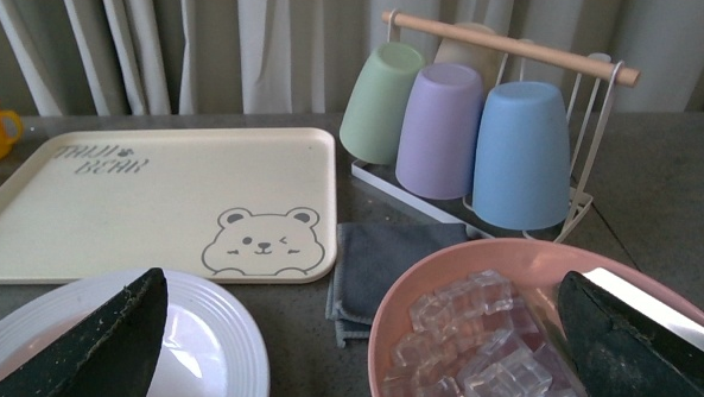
Query: Tell me the sideways offset of the plate at pixel (219, 352) relative to the end effector.
A) left: 8 cm
B) right: 8 cm
Result: A
Query: tcp to the plate at pixel (219, 352) along the approach axis, how far
A) 7 cm
B) 15 cm
C) 30 cm
Result: B
Query: Vertical misalignment, gripper frame, to the plate at pixel (219, 352): how much and which way?
A) up: 20 cm
B) down: 20 cm
Result: B
